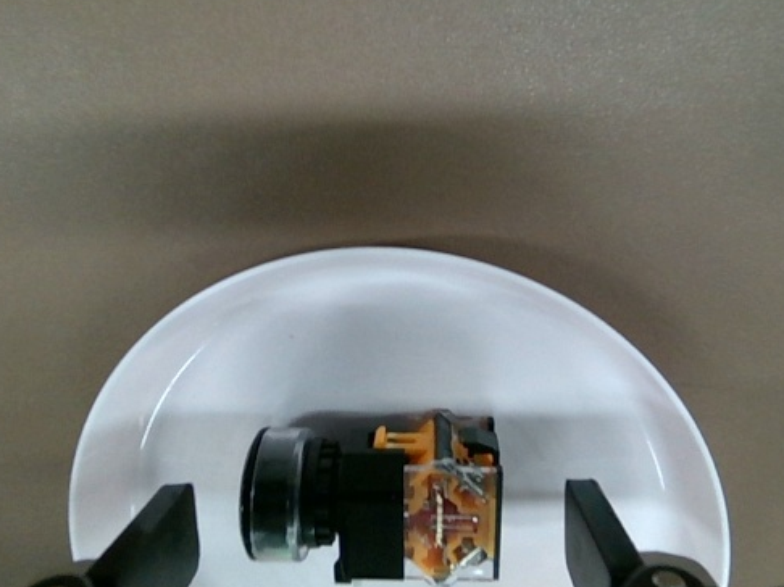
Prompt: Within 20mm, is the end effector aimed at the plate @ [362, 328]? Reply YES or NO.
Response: NO

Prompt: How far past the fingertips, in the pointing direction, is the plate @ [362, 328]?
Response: 15mm

